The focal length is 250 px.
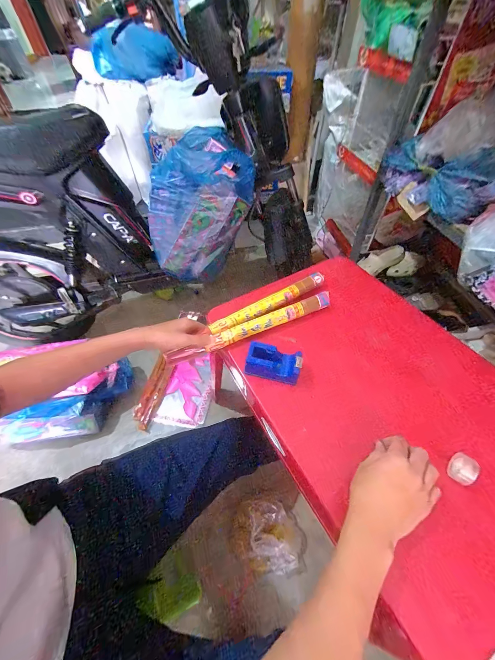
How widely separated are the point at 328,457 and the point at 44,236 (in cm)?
192.1

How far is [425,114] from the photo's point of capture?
2.934ft

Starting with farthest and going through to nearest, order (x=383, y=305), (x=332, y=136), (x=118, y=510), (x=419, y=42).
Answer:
(x=332, y=136) > (x=419, y=42) > (x=383, y=305) > (x=118, y=510)

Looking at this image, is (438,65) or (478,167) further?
(438,65)

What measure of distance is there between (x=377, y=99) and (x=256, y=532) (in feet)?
5.392

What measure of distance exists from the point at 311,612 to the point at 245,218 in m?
0.932

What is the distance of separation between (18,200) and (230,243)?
63.4cm

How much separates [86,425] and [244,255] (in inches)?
34.26

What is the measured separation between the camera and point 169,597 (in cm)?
61.4

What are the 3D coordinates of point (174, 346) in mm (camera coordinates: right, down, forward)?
(-138, 32, 482)

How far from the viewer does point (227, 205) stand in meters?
0.842

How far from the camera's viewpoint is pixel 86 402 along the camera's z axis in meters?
0.857

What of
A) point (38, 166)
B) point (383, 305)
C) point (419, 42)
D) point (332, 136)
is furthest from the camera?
point (332, 136)

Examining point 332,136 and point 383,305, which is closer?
point 383,305

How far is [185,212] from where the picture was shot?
2.737 ft

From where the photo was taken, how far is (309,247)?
3.903 ft

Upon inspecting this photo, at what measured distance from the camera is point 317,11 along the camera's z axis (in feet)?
4.425

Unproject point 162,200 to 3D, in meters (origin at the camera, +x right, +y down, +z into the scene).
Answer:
(-0.272, -0.416, 0.817)

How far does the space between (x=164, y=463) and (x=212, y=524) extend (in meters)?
0.290

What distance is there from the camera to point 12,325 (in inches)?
41.58

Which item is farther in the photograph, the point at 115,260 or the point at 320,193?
the point at 320,193

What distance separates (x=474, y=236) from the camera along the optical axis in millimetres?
618

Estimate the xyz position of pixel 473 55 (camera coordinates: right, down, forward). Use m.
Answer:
(0.673, -0.819, 0.758)
